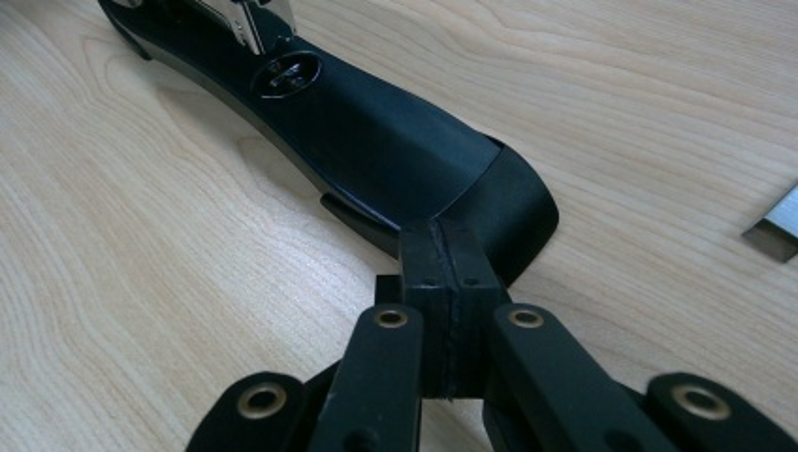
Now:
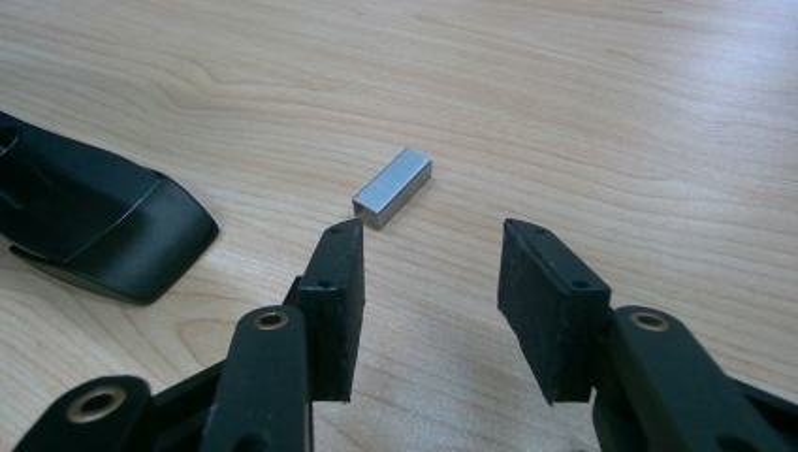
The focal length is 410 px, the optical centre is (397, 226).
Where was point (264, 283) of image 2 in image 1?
[632, 303]
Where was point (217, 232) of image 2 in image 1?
[557, 221]
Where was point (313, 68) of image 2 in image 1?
[626, 23]
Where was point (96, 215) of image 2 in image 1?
[434, 177]
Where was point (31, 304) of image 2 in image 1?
[350, 265]
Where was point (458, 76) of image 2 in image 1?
out of view
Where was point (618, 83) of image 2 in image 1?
out of view
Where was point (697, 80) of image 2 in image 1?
out of view
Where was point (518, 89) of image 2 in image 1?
out of view
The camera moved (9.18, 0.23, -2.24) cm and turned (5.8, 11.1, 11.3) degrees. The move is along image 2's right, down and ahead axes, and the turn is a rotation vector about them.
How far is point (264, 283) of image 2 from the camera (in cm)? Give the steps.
Same point in image 1: (632, 303)
Lens distortion: small
Corrected for the turn = (632, 303) rotated by (-5.8, -11.1, -11.3) degrees = (553, 301)
Parallax in x = 553 - 264 = 289 px
Pixels from centre = 553 - 397 = 156 px
Depth = (focal length * move right - pixels from centre * move ahead) / parallax = (410 * 9.18 - 156 * (-2.24)) / 289 = (3763.8 - (-349.44)) / 289 = 4113.24 / 289 = 14.2 cm
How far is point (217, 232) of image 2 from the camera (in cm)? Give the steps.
Same point in image 1: (557, 221)
Lens distortion: small
Corrected for the turn = (557, 221) rotated by (-5.8, -11.1, -11.3) degrees = (472, 240)
Parallax in x = 472 - 217 = 255 px
Pixels from centre = 472 - 397 = 75 px
Depth = (focal length * move right - pixels from centre * move ahead) / parallax = (410 * 9.18 - 75 * (-2.24)) / 255 = (3763.8 - (-168)) / 255 = 3931.8 / 255 = 15.4 cm
